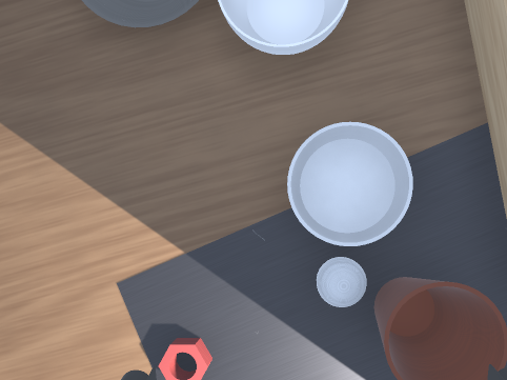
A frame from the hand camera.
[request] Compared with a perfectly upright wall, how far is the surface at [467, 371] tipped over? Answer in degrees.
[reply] 7°
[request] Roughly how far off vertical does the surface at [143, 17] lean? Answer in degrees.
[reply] 62°
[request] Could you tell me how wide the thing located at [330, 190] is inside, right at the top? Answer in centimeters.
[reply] 10.1 centimetres
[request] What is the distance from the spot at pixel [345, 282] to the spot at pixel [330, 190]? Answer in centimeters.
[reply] 8.8 centimetres
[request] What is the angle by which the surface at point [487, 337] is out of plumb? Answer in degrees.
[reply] 7°
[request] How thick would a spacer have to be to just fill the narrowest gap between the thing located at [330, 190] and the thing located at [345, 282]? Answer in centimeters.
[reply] 1.0 centimetres
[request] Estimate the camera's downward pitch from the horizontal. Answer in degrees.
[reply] 82°
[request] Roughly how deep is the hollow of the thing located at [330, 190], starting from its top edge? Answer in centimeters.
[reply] 1.8 centimetres
